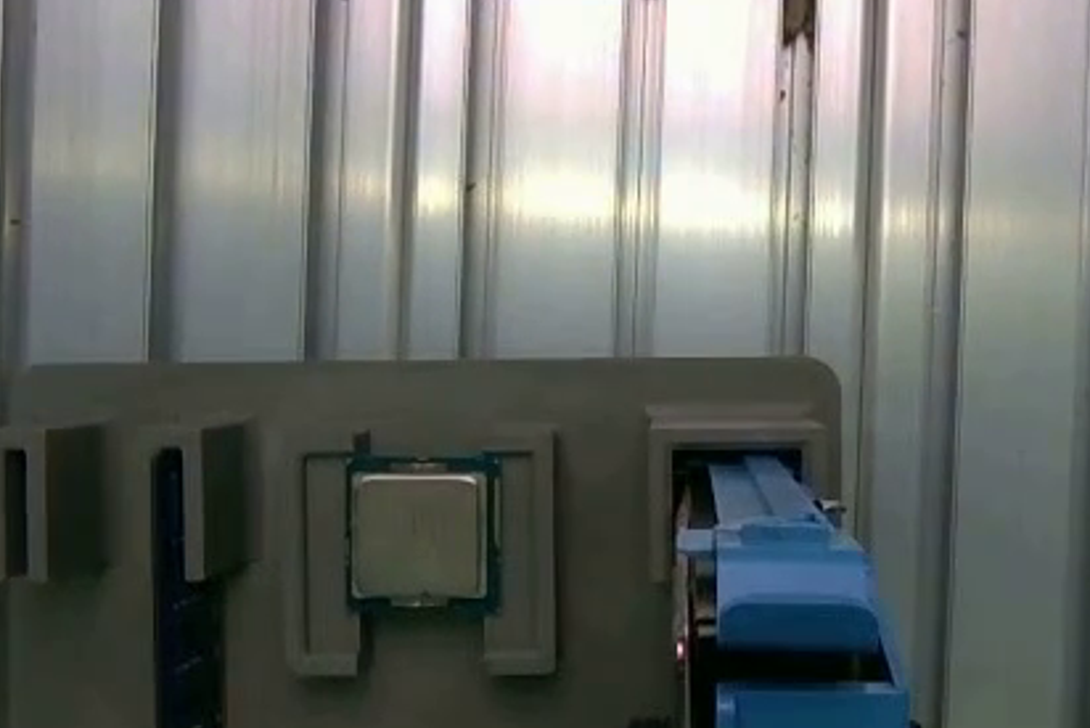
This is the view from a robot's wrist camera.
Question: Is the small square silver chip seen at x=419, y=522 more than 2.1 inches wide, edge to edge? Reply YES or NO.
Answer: NO

